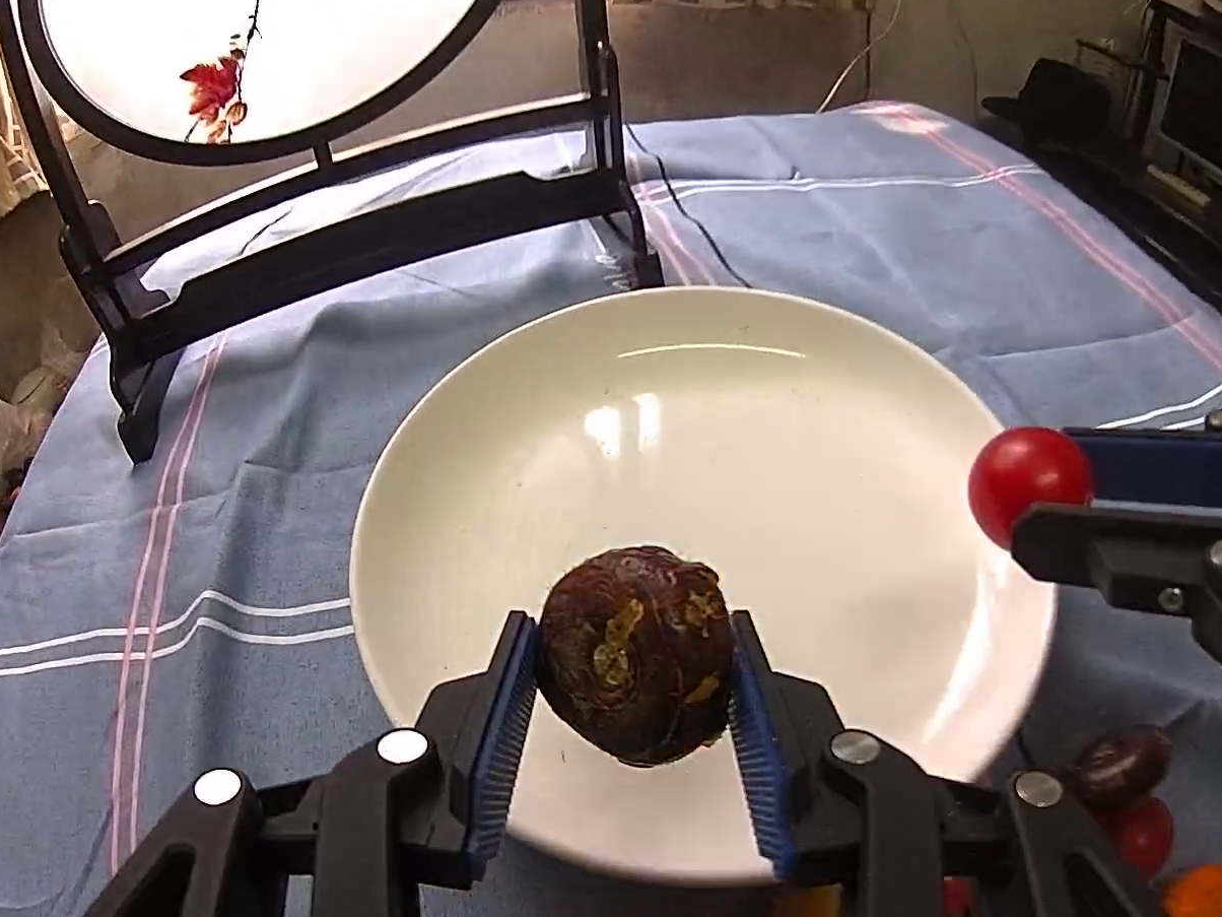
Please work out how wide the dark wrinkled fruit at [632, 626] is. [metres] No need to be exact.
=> Roughly 0.03 metres
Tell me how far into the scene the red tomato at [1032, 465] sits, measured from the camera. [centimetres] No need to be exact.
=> Roughly 11 centimetres
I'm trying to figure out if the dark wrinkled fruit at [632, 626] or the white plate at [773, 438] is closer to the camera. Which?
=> The dark wrinkled fruit
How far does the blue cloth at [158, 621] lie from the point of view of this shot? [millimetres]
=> Roughly 221 millimetres
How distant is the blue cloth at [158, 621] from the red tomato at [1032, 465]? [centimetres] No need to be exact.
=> Roughly 33 centimetres
